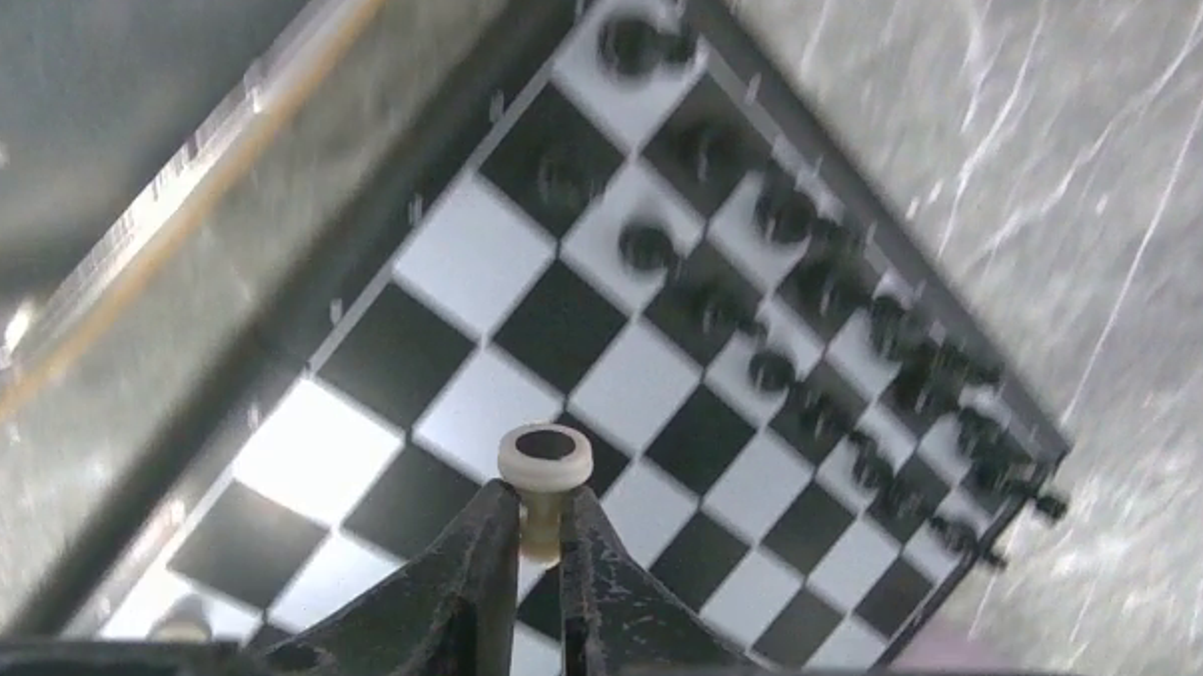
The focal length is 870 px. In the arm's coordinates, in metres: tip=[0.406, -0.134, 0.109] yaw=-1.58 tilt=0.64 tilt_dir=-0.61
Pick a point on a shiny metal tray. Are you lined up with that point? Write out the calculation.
Shiny metal tray: pixel (14, 105)
Going straight down, the gripper lands at: (424, 345)
Offset right in the picture ≈ -0.084 m
Offset up in the picture ≈ 0.060 m
Picture right, in the arm's axes = (cos(yaw), sin(yaw)) = (cos(-1.58), sin(-1.58)) = (-0.009, -1.000)
Picture up, in the arm's axes = (-sin(yaw), cos(yaw)) = (1.000, -0.009)
Move = offset right · picture right + offset up · picture up = -0.084 · (-0.009, -1.000) + 0.060 · (1.000, -0.009) = (0.061, 0.083) m
Goal = tip + move = (0.406, -0.134) + (0.061, 0.083) = (0.467, -0.051) m
Length of the move = √(0.061² + 0.083²) = 0.103 m
Lined up (within 0.02 m)? 0.103 ≥ 0.02, so no
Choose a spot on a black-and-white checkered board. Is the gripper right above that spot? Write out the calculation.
Black-and-white checkered board: pixel (504, 335)
Going straight down, the gripper lands at: (424, 345)
Offset right in the picture ≈ 0.022 m
Offset up in the picture ≈ 0.000 m
Picture right, in the arm's axes = (cos(yaw), sin(yaw)) = (cos(-1.58), sin(-1.58)) = (-0.009, -1.000)
Picture up, in the arm's axes = (-sin(yaw), cos(yaw)) = (1.000, -0.009)
Move = offset right · picture right + offset up · picture up = 0.022 · (-0.009, -1.000) + 0.000 · (1.000, -0.009) = (0.000, -0.022) m
Goal = tip + move = (0.406, -0.134) + (0.000, -0.022) = (0.406, -0.156) m
Length of the move = √(0.000² + (-0.022)²) = 0.022 m
Lined up (within 0.02 m)? 0.022 ≥ 0.02, so no
